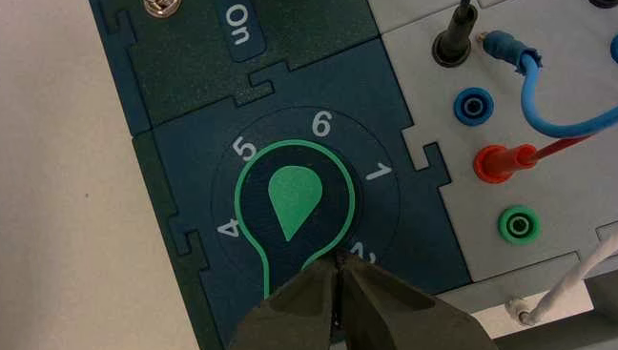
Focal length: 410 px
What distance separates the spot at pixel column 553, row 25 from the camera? 0.146 metres
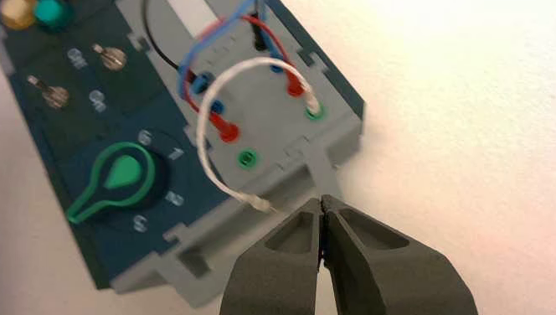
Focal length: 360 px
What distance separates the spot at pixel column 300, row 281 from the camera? 0.075 metres
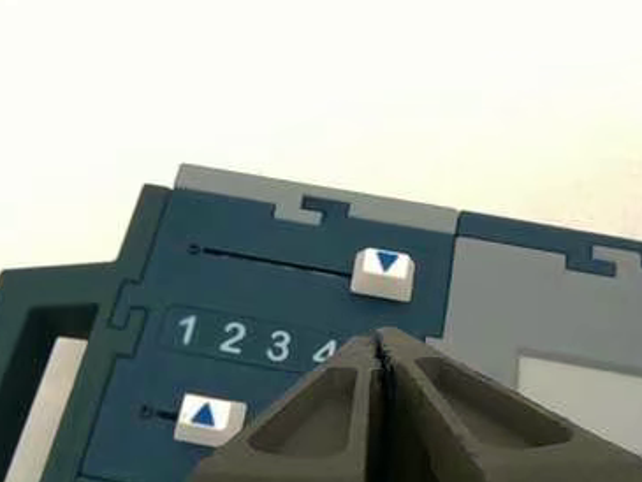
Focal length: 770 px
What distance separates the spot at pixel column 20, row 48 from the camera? 0.403 metres
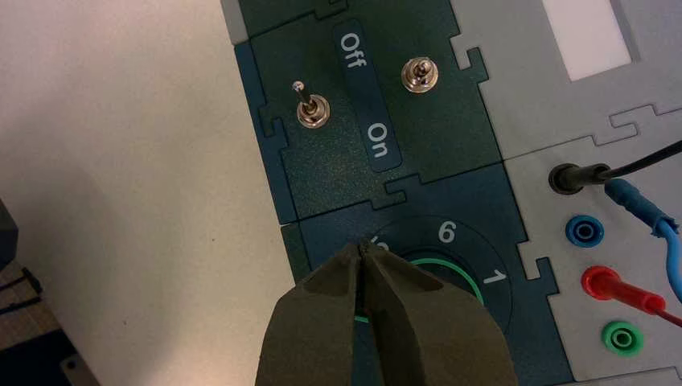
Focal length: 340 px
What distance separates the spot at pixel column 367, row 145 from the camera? 0.163 metres
